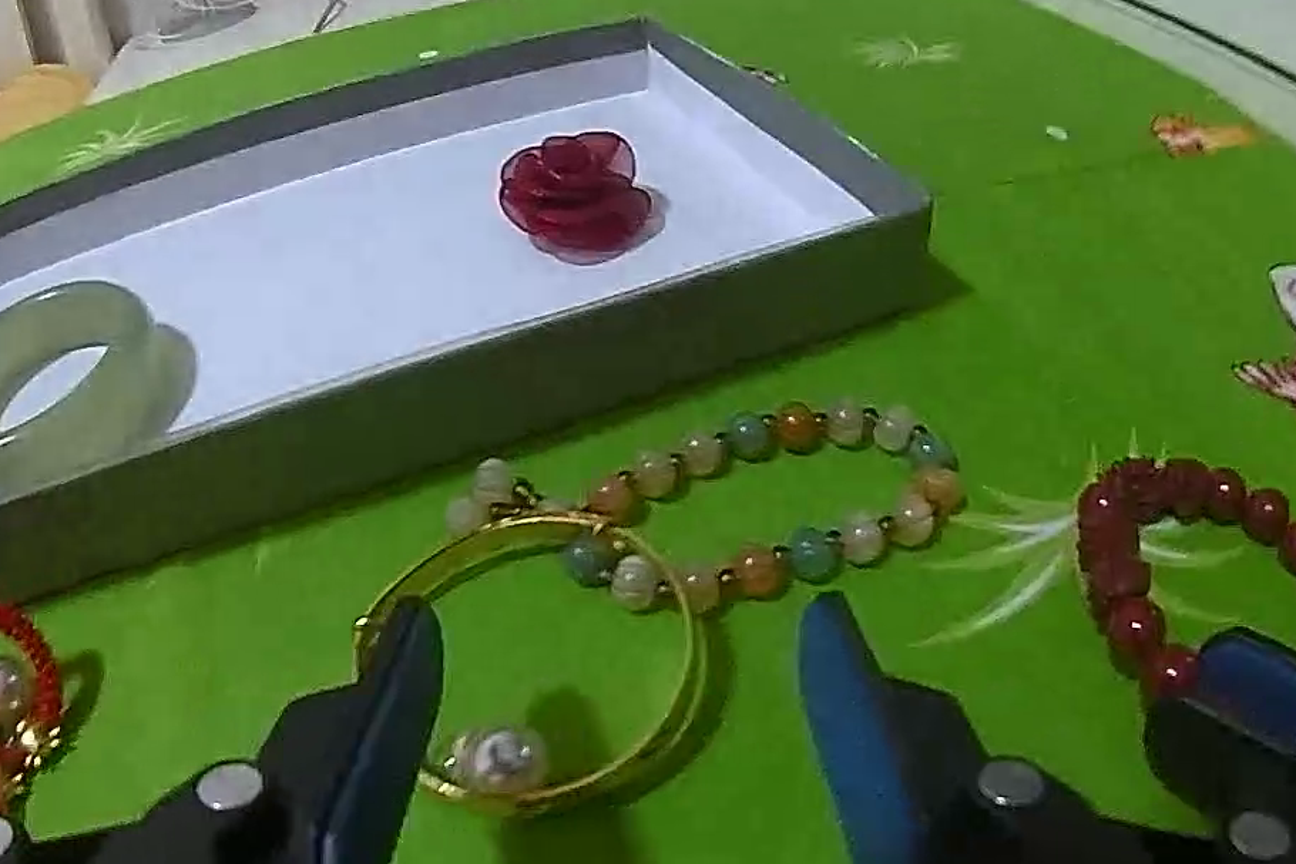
the red rose brooch width, estimated - 3.6 cm
the red rose brooch depth - 23.9 cm
